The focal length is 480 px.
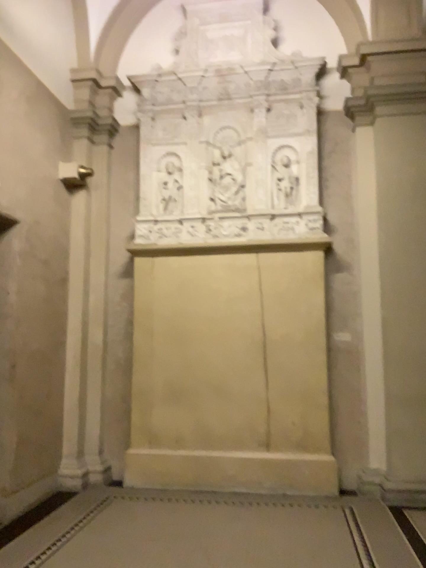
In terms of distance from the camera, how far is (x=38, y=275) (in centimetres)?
480

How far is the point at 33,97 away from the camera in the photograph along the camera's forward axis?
189 inches

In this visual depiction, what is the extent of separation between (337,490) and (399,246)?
259cm

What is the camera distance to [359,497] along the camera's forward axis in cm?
472

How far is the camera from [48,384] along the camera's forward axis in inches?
196

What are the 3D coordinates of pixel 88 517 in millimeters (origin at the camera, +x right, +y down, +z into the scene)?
(-1105, 2071, 4223)

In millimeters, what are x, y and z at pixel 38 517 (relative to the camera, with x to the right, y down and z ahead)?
(-1570, 2090, 4262)

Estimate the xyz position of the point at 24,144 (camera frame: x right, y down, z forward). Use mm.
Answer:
(-1823, -1329, 4602)

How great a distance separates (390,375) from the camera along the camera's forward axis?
15.8 feet

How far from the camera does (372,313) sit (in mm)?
4984

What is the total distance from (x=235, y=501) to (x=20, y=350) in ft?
8.22

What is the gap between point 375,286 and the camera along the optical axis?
4.97 m

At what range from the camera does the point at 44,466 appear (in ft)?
15.7

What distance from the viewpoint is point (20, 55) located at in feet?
14.8
